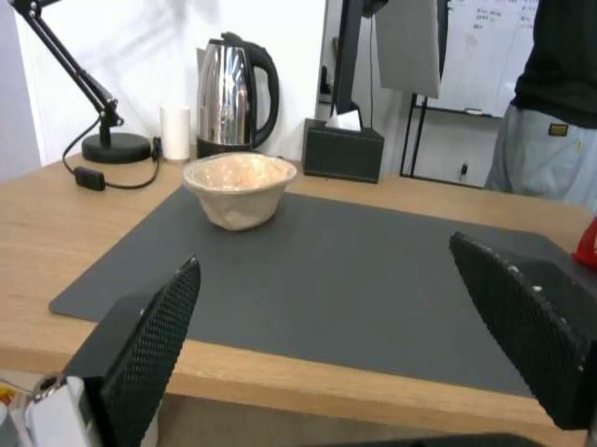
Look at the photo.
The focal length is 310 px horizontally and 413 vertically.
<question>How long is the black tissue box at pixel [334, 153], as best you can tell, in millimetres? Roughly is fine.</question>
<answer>204 millimetres</answer>
